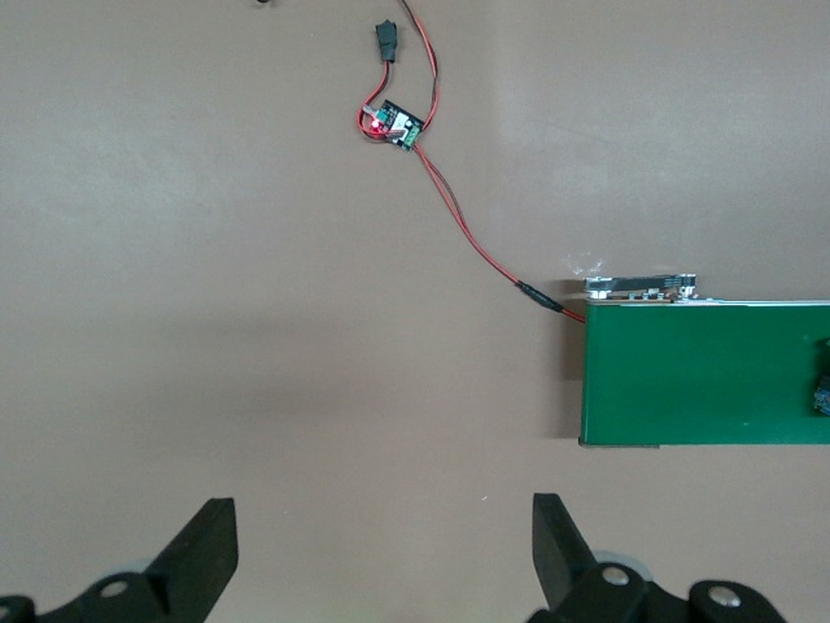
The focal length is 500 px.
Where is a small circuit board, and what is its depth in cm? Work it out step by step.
Position in the image: (398, 123)
Opposite edges: (375, 113), (416, 137)
Size in the image = √((416 - 375)² + (137 - 113)²) = 48 px
Physical size ≈ 5.1 cm
Distance = focal length · physical size / size in the image = 500 · 5.1 / 48 = 53.1 cm
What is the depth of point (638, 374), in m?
0.511
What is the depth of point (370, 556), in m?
0.637
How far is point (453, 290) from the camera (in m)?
0.573
